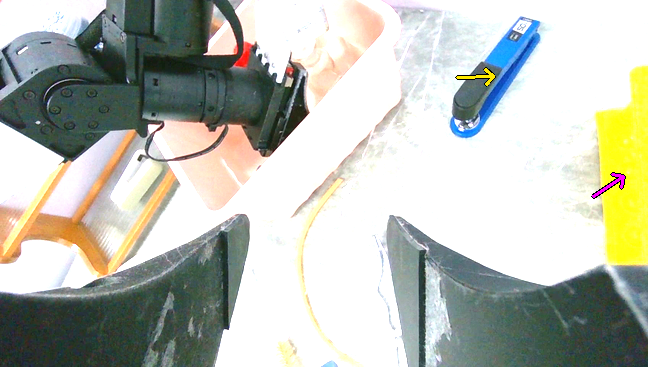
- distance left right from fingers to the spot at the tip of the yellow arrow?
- right: 18.1cm
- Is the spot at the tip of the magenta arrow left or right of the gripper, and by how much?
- right: 28.9cm
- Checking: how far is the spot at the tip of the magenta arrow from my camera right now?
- 31.6cm
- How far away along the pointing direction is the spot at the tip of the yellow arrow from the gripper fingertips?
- 23.5cm
